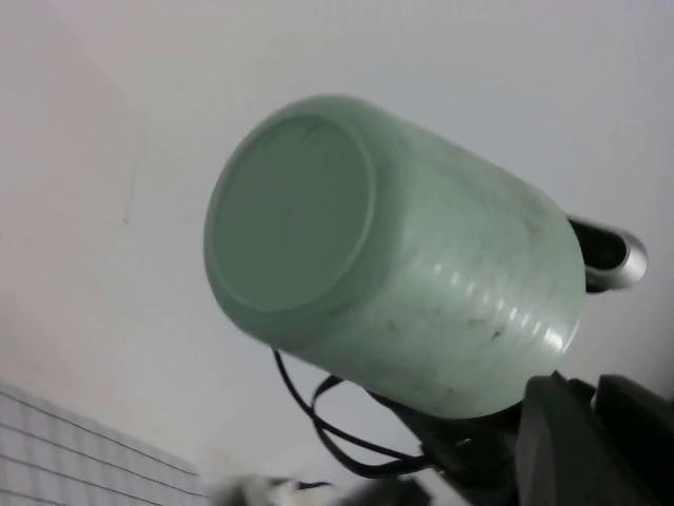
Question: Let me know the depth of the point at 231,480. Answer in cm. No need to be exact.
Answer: 125

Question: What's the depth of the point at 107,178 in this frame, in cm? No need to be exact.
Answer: 60

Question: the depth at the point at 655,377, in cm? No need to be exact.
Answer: 229

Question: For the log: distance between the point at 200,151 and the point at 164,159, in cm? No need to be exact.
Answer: 4

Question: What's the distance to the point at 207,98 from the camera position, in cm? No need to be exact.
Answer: 59

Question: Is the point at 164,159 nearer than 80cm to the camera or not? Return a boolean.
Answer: True

